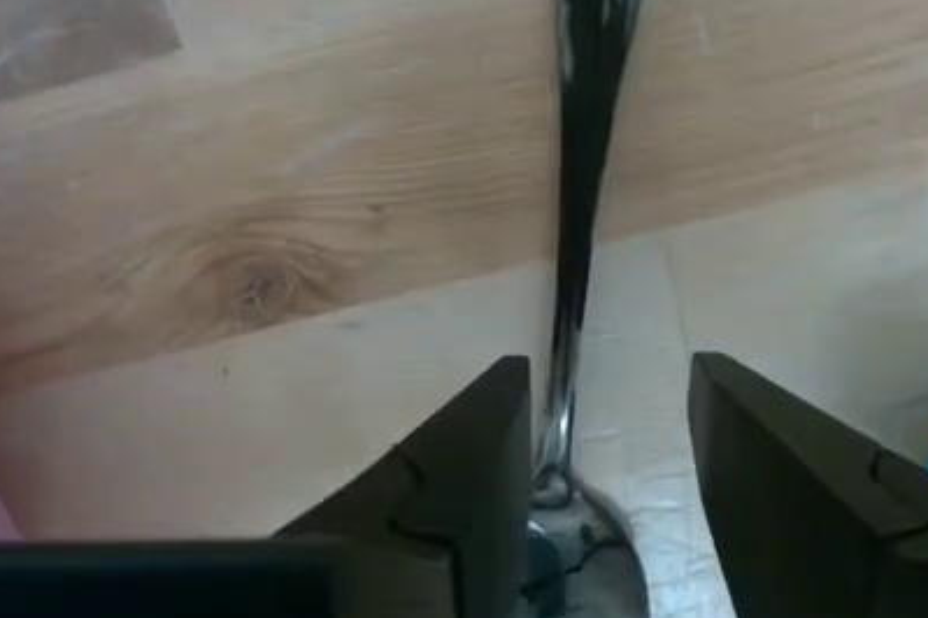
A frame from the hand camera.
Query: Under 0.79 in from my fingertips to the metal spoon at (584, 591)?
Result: No
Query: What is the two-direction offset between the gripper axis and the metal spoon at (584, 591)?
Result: 0.2 in left, 1.8 in down
